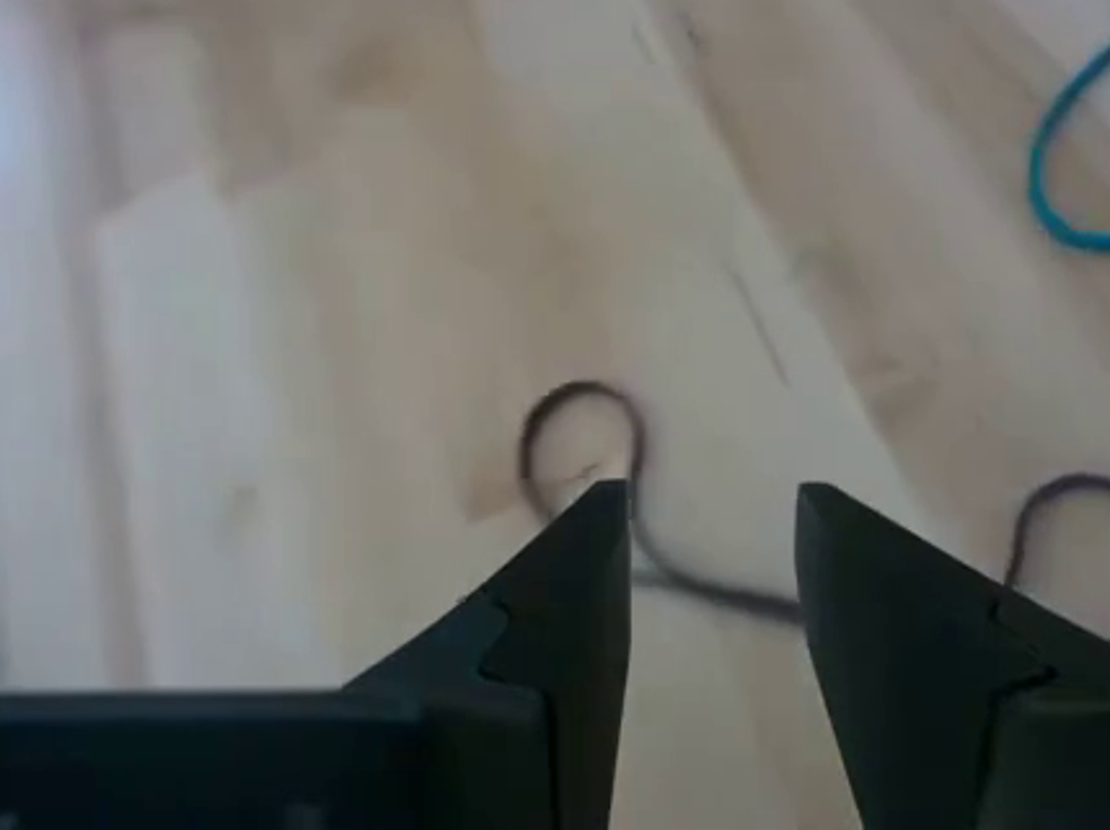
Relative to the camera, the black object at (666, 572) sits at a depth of 173 mm.
